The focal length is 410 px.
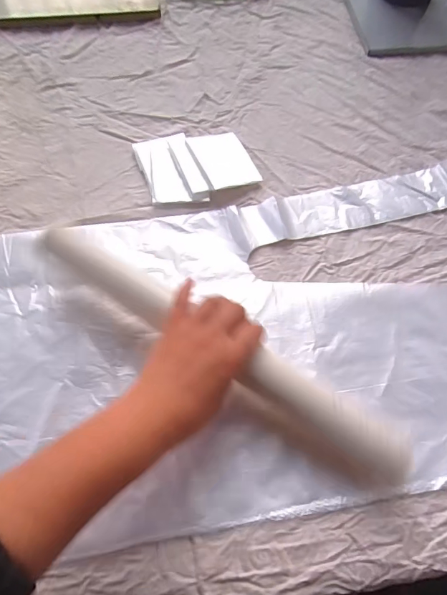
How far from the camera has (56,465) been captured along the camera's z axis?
249 mm

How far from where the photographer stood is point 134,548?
12.64 inches

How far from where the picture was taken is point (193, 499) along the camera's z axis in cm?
33.7

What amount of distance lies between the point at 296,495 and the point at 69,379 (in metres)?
0.22

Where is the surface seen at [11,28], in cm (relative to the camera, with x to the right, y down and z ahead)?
(-29.6, -37.6, 57.7)

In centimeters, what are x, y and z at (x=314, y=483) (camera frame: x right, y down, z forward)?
(7.5, 15.5, 34.2)

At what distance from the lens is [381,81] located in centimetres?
56.8

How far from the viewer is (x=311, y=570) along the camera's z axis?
0.32 metres

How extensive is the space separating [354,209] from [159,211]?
21.8 centimetres

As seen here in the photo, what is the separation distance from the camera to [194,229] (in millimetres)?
447

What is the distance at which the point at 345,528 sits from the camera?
33.2cm

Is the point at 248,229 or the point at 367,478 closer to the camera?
the point at 367,478

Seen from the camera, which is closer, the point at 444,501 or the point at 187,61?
the point at 444,501

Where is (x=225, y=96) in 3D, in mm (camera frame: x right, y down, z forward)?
(2, -263, 538)

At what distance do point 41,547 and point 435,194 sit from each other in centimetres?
50.0

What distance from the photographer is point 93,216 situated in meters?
0.45

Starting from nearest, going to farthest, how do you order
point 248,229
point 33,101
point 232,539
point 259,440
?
point 232,539 < point 259,440 < point 248,229 < point 33,101

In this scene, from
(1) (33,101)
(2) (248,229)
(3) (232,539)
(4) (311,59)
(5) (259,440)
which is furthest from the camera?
(4) (311,59)

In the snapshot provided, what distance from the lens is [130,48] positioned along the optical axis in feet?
1.89

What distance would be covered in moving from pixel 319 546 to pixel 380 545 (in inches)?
1.91

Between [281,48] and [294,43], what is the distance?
0.89 inches

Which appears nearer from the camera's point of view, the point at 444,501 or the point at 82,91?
the point at 444,501

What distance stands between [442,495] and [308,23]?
0.64 m
